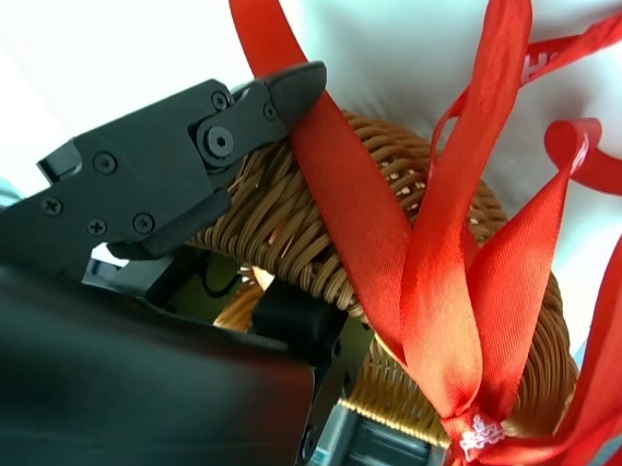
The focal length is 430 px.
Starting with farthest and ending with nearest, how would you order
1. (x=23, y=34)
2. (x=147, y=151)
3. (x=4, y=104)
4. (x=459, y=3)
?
(x=4, y=104) > (x=23, y=34) > (x=459, y=3) > (x=147, y=151)

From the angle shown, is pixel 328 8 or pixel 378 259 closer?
pixel 378 259

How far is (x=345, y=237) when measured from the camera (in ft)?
0.347

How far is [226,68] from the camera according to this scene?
0.207 metres

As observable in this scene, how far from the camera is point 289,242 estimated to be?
111 mm

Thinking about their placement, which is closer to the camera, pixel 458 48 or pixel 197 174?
pixel 197 174

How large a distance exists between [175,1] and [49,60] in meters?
0.109

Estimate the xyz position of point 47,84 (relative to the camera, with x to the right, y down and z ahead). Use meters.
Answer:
(-0.162, -0.091, 0.267)

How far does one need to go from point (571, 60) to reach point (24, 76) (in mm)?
296

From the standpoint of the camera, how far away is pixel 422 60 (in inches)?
6.60

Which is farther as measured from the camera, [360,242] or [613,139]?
[613,139]

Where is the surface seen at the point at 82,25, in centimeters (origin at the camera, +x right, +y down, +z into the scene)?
(-11.4, -10.4, 21.7)

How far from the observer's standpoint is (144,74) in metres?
0.230

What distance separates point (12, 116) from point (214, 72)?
196 mm

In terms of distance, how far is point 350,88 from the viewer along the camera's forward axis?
19.1cm

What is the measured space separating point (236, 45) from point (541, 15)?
12.2 centimetres

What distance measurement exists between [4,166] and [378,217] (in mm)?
409

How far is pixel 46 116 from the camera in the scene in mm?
296

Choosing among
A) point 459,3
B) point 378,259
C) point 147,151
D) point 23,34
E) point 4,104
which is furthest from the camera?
point 4,104

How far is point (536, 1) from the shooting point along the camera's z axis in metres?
0.139

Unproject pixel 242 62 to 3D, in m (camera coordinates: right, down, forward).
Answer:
(-0.032, -0.079, 0.201)

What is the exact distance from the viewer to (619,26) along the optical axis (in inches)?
5.16

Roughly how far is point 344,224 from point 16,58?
257 mm
